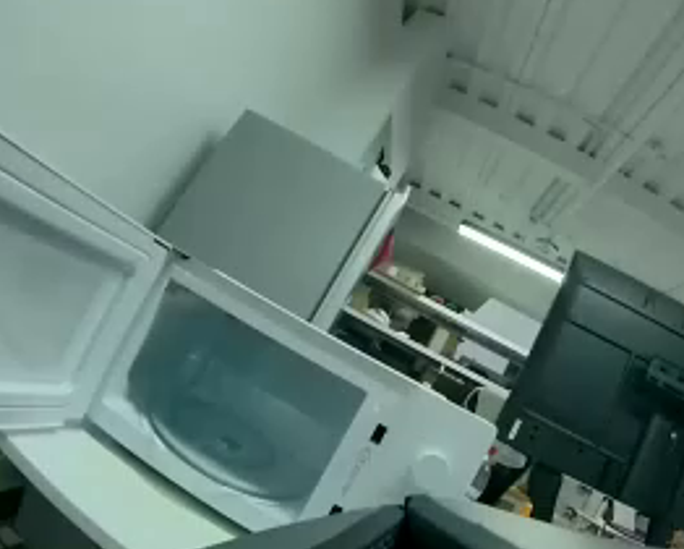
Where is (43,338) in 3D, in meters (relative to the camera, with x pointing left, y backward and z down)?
(0.295, -0.345, 0.056)

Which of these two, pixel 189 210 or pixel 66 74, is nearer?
pixel 66 74

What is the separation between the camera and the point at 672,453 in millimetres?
879

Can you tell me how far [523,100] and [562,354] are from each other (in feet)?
6.385

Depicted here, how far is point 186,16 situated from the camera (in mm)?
894

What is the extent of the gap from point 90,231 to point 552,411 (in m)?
1.242

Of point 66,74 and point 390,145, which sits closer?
point 66,74

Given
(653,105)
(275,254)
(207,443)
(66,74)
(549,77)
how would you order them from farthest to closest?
(549,77), (653,105), (275,254), (66,74), (207,443)

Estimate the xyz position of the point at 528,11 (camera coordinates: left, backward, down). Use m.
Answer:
(-0.949, -1.794, -1.444)

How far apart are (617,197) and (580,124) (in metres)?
0.589

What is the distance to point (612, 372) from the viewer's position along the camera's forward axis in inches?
41.70

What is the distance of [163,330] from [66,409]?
0.539 ft

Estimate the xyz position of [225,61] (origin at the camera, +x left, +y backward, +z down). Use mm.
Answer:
(348, -1099, -624)

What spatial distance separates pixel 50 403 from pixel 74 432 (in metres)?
0.061

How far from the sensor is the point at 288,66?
138.6cm

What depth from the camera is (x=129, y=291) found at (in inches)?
16.75

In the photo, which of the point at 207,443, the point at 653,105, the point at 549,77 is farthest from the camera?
the point at 549,77

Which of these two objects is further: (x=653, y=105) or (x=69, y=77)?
(x=653, y=105)

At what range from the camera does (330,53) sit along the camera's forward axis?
1588 mm

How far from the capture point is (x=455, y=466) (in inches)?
14.18

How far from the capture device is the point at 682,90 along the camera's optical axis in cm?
152.1

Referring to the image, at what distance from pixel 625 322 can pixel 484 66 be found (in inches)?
76.45

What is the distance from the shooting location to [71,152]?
78.8 centimetres
